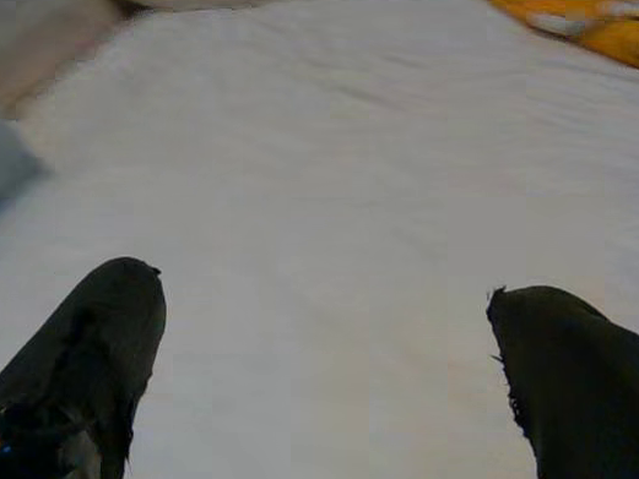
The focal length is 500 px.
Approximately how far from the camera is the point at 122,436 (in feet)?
0.238

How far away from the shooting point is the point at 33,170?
1.550 feet

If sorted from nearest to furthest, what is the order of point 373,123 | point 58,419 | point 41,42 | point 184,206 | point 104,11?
point 58,419
point 184,206
point 373,123
point 41,42
point 104,11

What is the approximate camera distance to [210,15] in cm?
92.6

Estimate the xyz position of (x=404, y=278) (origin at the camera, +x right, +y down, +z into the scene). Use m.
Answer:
(0.056, 0.027, 0.340)

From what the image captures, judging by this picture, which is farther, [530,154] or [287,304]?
[530,154]

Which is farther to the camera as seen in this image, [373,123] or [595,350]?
[373,123]

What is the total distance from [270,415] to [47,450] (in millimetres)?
214

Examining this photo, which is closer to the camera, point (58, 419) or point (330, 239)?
point (58, 419)

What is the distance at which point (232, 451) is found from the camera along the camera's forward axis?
24.4cm

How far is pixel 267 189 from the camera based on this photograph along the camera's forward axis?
439 mm

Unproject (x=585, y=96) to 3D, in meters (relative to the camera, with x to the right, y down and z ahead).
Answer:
(0.285, -0.154, 0.560)

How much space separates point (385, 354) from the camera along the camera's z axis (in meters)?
0.289

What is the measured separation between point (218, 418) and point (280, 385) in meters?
0.037

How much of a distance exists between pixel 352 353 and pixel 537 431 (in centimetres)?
20.8

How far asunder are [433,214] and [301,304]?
0.139 m

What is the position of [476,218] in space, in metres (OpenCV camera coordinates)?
(0.119, -0.016, 0.391)

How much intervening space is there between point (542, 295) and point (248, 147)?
1.431 feet

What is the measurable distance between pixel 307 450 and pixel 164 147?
0.366 metres

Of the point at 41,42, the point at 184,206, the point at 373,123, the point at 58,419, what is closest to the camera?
the point at 58,419

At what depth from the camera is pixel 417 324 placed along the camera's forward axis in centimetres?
30.7

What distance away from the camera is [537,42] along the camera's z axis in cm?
70.9

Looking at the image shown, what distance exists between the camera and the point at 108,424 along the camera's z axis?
0.224ft
